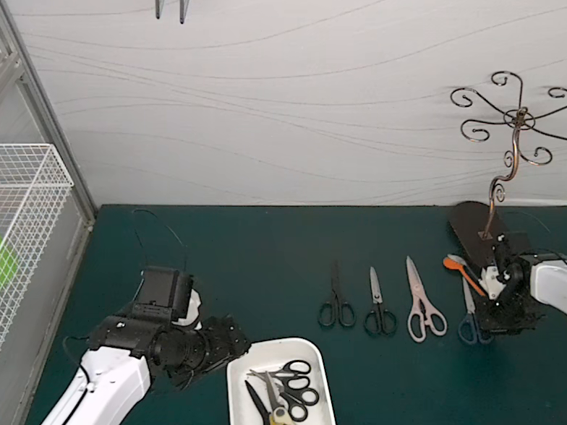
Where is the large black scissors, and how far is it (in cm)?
(339, 311), 106.1 cm
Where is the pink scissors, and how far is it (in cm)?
(425, 318), 104.5 cm
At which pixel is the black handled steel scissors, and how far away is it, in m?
(381, 320), 1.033 m
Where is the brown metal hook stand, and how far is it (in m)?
(482, 229), 1.162 m
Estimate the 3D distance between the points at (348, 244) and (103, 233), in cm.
58.1
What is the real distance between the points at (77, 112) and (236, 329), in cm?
62.0
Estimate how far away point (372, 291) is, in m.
1.084
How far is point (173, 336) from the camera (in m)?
0.624
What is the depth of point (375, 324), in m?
1.040
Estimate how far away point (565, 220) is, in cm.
122.6
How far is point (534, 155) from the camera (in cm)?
86.8
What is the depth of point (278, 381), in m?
0.958
